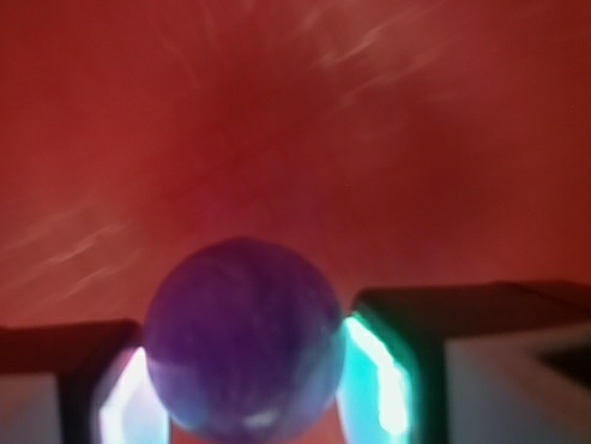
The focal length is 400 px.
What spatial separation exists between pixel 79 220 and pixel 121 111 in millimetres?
29

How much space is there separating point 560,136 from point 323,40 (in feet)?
0.196

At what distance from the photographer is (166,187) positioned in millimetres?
91

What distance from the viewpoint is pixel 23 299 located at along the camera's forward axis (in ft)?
0.325

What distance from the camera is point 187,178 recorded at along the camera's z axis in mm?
91

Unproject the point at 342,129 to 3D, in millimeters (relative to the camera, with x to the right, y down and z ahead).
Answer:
(11, -21, 90)

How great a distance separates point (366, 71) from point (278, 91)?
0.064ft

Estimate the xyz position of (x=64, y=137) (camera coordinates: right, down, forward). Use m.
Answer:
(-0.054, -0.020, 0.085)

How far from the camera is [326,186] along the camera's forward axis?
0.310ft

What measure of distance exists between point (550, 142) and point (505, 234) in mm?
24

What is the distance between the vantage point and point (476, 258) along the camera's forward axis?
4.01 inches

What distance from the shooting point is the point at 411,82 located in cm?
8.7

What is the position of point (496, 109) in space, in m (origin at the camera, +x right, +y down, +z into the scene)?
(0.045, -0.025, 0.091)

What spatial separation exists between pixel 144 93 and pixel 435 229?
2.97 inches

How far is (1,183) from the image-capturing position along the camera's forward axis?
0.288 ft

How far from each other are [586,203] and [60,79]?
129mm

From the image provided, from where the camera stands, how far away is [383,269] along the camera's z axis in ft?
0.332

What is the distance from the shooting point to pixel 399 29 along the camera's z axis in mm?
84
